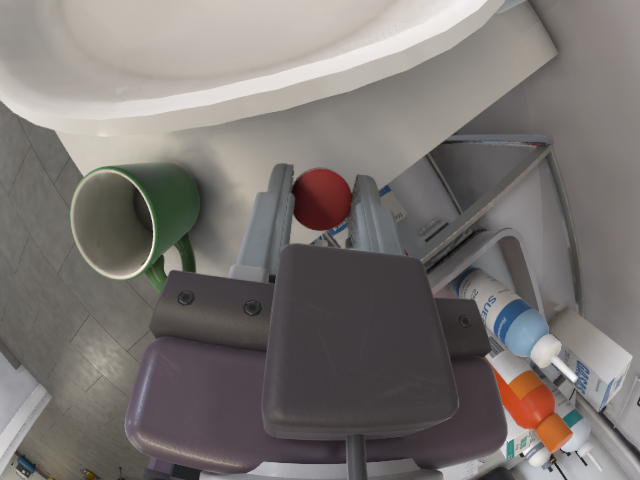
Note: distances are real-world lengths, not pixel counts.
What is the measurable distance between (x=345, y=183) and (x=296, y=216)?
0.103 ft

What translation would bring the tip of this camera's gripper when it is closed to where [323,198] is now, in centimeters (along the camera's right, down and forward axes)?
(0.1, 0.6, -0.7)

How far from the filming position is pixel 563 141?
32.1 centimetres

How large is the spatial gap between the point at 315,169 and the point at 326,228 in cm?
3.3

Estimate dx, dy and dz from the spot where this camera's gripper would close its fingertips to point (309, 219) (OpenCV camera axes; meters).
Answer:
(-0.007, 0.017, -0.004)

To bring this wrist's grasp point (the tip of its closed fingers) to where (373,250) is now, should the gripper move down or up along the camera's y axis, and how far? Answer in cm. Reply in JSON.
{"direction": "down", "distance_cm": 3.2}

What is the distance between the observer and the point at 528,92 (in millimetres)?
327

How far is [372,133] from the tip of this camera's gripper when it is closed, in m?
0.120

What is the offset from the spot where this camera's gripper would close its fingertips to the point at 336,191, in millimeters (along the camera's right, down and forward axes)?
(8, 2, -7)

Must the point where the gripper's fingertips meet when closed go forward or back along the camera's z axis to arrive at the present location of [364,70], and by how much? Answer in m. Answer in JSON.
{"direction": "back", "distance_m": 0.051}

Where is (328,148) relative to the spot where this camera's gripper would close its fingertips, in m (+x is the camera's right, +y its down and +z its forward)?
(0.007, -0.054, 0.087)

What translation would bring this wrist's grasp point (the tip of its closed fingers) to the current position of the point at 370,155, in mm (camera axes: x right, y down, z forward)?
(45, -49, 92)

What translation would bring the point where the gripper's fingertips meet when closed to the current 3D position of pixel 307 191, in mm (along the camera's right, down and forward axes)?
(-7, 2, -8)

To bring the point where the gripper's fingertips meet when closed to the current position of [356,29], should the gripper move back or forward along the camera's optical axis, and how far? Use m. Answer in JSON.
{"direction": "forward", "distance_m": 0.019}

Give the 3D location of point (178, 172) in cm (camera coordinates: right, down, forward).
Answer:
(-11.9, -5.7, 21.4)

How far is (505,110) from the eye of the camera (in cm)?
41.4

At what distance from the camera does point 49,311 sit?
46.08 inches

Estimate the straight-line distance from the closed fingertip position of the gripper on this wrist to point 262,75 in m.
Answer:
0.094

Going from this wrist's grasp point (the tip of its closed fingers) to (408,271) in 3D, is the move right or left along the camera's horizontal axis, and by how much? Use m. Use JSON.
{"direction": "right", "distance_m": 0.017}

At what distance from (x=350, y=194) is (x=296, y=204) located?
2.9 centimetres
